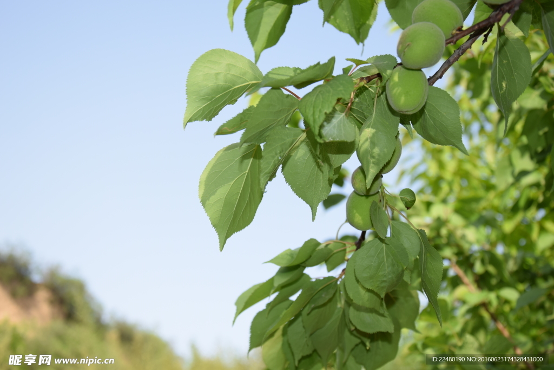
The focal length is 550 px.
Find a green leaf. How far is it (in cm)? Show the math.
Pixel: (231, 188)
Edge pixels: (221, 248), (239, 145)
Apparent span = √((239 − 221)² + (248 − 145)²) = 105 px
True span ≈ 8.6 cm
Distance = focal length × true span / apparent span = 550 × 8.6 / 105 = 45.0 cm
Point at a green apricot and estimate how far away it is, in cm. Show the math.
Pixel: (407, 90)
Edge pixels: (407, 68), (407, 114)
Apparent span = 114 − 68 = 46 px
True span ≈ 3.2 cm
Distance = focal length × true span / apparent span = 550 × 3.2 / 46 = 38.3 cm
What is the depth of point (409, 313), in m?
0.565
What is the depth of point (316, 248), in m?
0.519
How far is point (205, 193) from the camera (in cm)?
45.3
